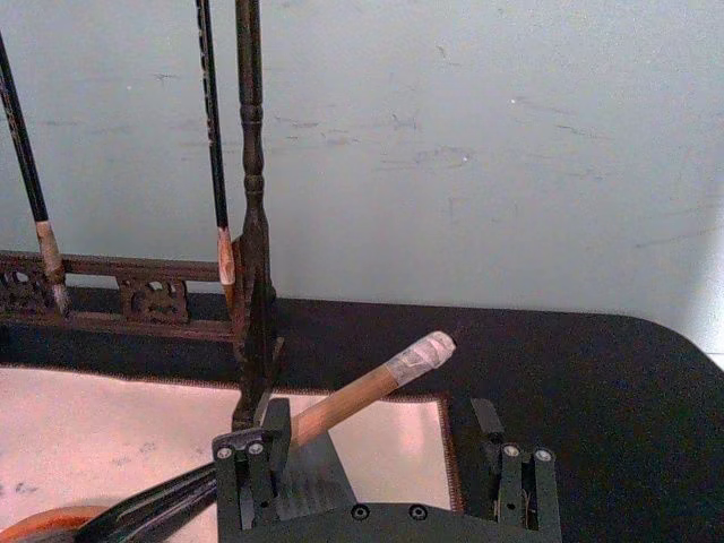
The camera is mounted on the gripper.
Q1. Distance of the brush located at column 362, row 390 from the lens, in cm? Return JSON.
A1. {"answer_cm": 21.1}

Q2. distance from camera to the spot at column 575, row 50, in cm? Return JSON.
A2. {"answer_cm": 37.0}

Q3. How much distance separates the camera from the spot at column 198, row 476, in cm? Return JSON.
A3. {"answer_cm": 20.7}

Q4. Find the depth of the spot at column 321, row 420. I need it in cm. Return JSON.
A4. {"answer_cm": 20.9}

